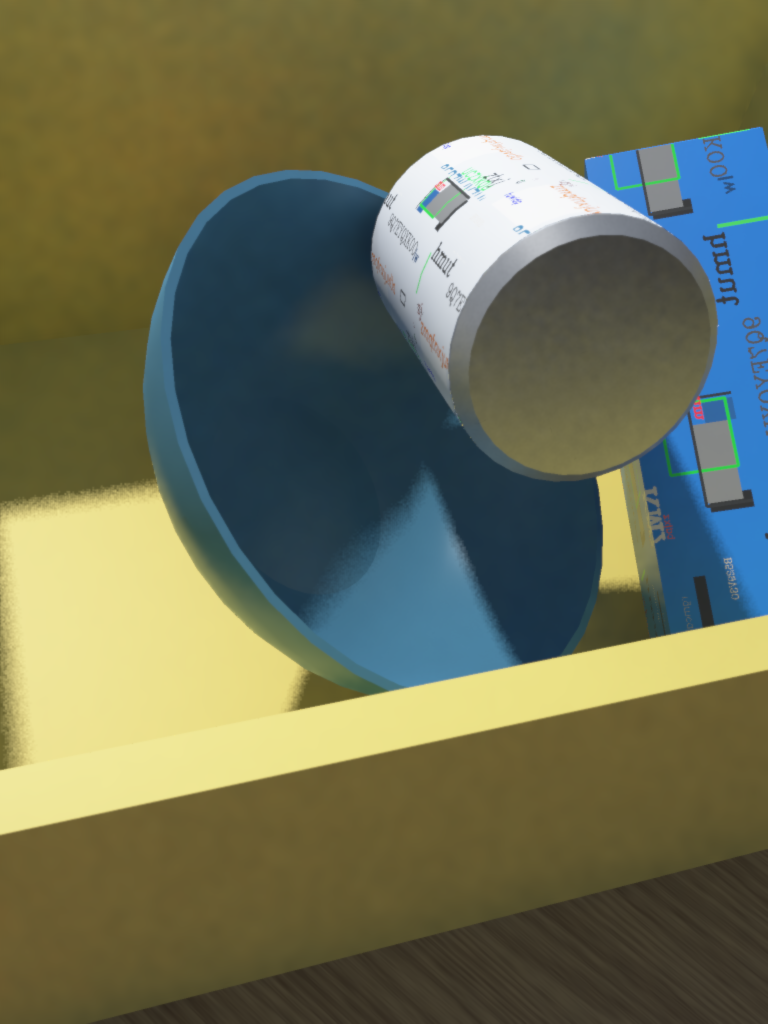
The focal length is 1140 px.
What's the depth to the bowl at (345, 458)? The bowl at (345, 458) sits about 40.5 centimeters away.
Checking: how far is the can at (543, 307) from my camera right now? Around 28.6 centimeters.
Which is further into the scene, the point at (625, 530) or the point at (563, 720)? The farther one is the point at (625, 530).
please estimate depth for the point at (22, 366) The camera is 49.9 centimeters from the point at (22, 366).
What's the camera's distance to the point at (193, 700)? The camera is 41.7 centimeters from the point at (193, 700).
